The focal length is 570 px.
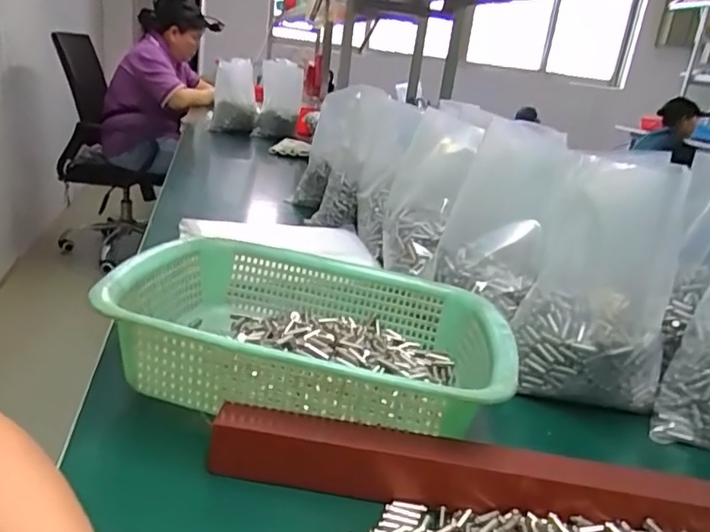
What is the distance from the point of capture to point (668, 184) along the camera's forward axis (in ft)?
1.498

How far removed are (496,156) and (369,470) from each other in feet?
1.346

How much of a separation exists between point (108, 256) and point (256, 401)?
2520mm

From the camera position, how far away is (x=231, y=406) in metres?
0.367

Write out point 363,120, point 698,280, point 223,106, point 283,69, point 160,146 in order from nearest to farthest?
1. point 698,280
2. point 363,120
3. point 223,106
4. point 283,69
5. point 160,146

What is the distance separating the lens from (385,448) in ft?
1.153

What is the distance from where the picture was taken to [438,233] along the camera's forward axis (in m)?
0.710

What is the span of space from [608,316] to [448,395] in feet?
0.742

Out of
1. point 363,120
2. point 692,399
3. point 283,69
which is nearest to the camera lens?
point 692,399

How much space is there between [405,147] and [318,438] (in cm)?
56.7

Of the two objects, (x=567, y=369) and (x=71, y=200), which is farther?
(x=71, y=200)

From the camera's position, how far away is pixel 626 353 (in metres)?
0.469

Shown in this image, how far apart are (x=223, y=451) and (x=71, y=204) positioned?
2.551 meters

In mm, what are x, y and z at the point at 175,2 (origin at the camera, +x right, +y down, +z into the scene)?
(-689, -1014, 2205)

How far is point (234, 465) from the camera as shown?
358 mm

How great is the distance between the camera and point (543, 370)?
50.4cm

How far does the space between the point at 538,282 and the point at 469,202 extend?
14.4 cm

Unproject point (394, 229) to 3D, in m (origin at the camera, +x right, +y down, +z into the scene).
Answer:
(0.051, -0.047, 0.730)

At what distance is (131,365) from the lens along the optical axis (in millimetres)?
392

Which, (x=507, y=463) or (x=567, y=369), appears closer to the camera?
(x=507, y=463)

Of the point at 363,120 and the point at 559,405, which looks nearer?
the point at 559,405

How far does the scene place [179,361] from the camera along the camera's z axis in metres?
0.376

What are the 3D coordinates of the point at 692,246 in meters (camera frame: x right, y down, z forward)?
(0.332, -0.019, 0.562)
